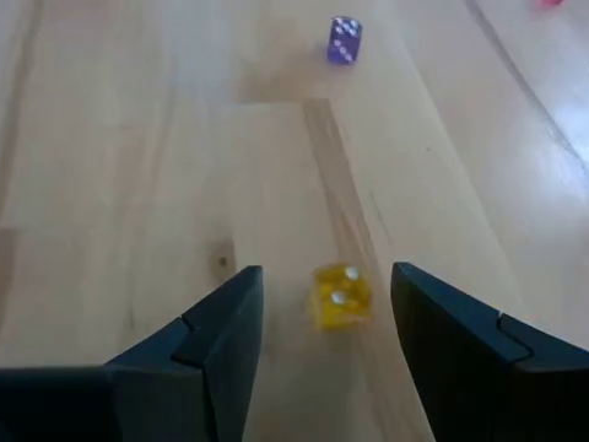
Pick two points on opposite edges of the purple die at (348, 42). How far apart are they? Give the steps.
True size ≈ 1.3 cm
Endpoints: (329, 39), (359, 44)
Size in pixels = √((359 - 329)² + (44 - 39)²) = 30 px
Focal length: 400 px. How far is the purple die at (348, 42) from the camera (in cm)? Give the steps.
Distance from the camera = focal length × true size / size in pixels = 400 × 1.3 / 30 = 17.3 cm
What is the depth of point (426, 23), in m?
0.199
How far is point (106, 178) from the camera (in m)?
0.135
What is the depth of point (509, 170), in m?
0.152
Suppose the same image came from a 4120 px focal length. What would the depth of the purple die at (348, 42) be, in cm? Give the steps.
Distance from the camera = focal length × true size / size in pixels = 4120 × 1.3 / 30 = 178.5 cm
